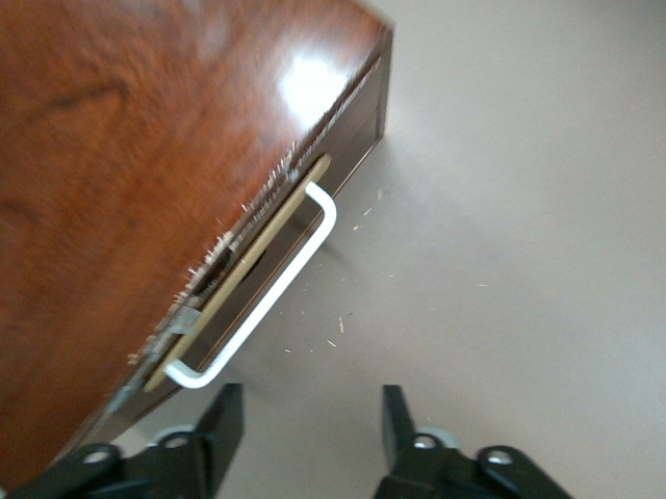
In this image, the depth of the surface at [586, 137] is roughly 15.7 in.
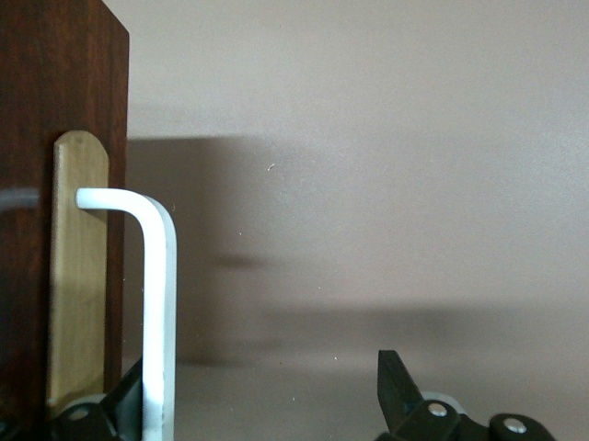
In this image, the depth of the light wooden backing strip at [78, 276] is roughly 5.1 in.
